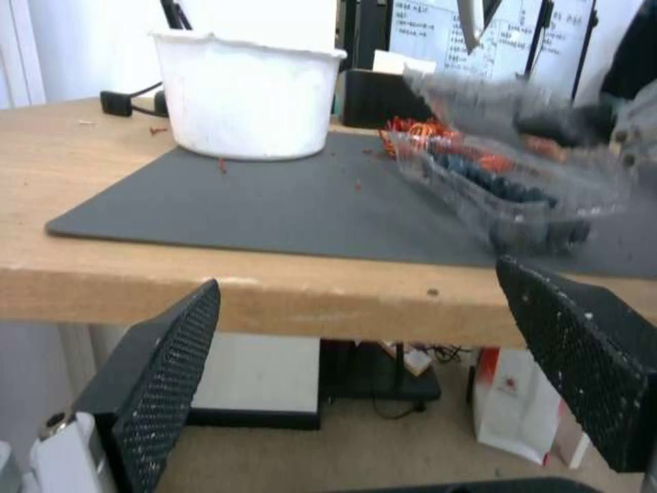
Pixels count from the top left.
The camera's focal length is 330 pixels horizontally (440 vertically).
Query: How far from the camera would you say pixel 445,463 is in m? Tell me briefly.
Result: About 1.039 meters.
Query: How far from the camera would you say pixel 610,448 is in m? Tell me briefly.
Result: About 0.073 meters.
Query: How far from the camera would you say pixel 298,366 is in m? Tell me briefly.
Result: About 1.028 meters.
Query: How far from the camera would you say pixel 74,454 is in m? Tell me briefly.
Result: About 0.059 meters.
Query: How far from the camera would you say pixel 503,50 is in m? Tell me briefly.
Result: About 2.390 meters.
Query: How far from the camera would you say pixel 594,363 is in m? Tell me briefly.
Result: About 0.076 meters.
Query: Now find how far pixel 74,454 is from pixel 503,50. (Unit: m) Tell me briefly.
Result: About 2.913 meters.
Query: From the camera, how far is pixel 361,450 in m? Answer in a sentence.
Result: The depth is 1.046 meters.
